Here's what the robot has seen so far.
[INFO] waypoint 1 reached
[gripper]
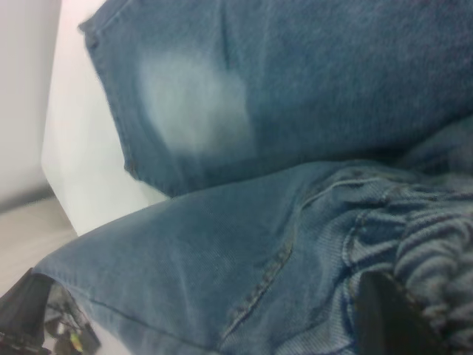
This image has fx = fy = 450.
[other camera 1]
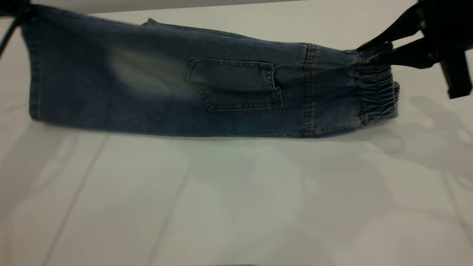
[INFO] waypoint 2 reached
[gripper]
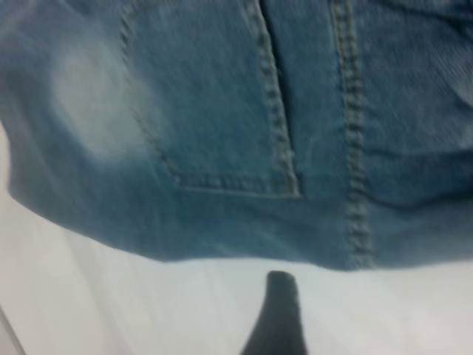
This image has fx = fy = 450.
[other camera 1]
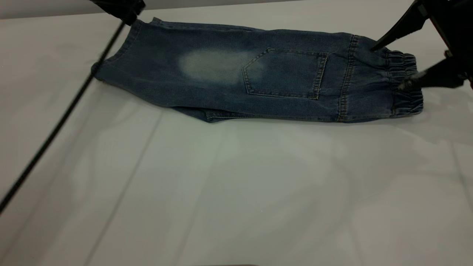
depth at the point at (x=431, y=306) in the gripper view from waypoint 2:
8.9 inches
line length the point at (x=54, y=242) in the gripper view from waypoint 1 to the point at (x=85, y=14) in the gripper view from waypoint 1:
29.3 inches
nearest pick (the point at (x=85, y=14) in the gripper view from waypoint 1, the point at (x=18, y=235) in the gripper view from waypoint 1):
The point at (x=85, y=14) in the gripper view from waypoint 1
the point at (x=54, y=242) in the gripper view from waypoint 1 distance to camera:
43.5 inches
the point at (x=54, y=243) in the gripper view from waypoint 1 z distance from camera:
43.5 inches
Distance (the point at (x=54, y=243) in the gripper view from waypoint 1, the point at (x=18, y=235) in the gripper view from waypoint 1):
3.3 inches
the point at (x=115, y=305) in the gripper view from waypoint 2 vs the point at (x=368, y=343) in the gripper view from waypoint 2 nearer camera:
The point at (x=368, y=343) in the gripper view from waypoint 2
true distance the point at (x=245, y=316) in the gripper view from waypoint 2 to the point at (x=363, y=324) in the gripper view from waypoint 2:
4.1 inches
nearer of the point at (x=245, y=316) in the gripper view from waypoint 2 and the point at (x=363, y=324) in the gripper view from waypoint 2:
The point at (x=363, y=324) in the gripper view from waypoint 2
